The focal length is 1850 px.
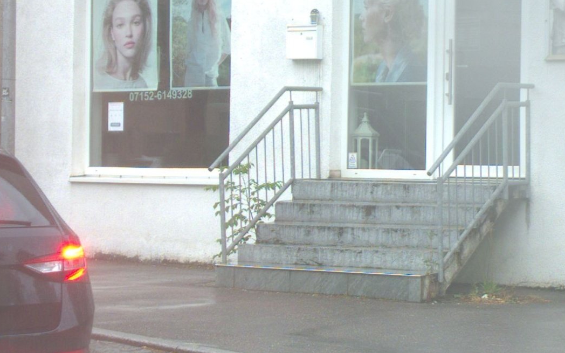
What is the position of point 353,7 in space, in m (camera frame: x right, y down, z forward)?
(0.68, -1.61, 17.67)

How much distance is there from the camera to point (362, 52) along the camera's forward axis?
58.0 feet

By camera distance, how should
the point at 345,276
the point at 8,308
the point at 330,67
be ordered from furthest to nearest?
1. the point at 330,67
2. the point at 345,276
3. the point at 8,308

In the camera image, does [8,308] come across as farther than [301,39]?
No

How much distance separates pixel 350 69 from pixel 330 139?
27.3 inches

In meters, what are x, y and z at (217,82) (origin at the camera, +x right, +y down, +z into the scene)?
(-0.66, -0.95, 18.82)

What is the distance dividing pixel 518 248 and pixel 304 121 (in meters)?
2.62

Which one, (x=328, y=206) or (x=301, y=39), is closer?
(x=328, y=206)

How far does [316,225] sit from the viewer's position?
1664 centimetres

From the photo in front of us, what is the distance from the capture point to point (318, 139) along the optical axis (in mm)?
17773

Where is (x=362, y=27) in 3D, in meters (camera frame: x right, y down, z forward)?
(0.77, -1.42, 17.71)

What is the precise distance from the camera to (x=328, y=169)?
17.7 metres

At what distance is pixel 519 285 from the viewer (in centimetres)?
1643

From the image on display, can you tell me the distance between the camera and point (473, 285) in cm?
1670

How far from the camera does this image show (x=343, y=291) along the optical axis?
15512 millimetres

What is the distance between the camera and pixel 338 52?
17657 millimetres

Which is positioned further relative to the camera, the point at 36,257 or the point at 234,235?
the point at 234,235

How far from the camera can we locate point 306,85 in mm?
17902

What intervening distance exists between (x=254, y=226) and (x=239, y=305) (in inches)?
85.3

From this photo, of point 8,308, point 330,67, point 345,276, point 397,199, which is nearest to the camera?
point 8,308

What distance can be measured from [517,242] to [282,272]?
2.19 meters

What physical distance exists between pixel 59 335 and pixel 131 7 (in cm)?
1160

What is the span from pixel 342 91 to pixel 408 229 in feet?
6.69
